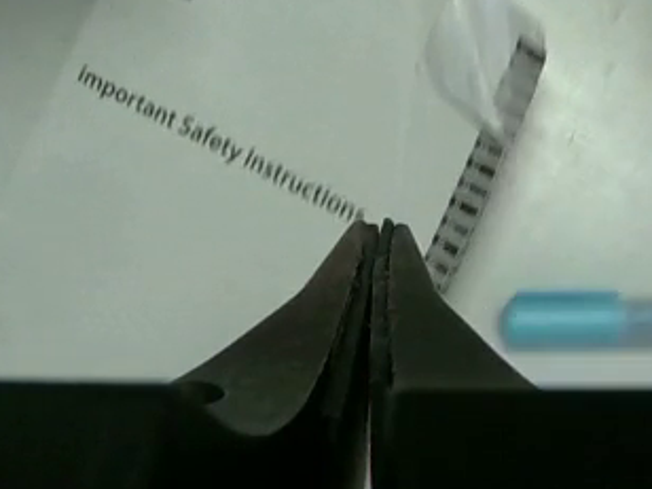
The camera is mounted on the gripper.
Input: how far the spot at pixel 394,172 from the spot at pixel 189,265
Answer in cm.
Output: Approximately 9.1 centimetres.
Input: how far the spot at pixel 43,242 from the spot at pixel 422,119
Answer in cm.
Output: Approximately 16.4 centimetres.
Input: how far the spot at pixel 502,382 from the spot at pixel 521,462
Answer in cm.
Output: Approximately 5.0 centimetres.
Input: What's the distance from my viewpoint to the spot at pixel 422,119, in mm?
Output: Approximately 300 millimetres.
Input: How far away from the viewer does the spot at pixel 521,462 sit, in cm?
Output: Approximately 3.2 centimetres.
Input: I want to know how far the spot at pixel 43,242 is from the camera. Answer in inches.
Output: Approximately 13.8 inches.
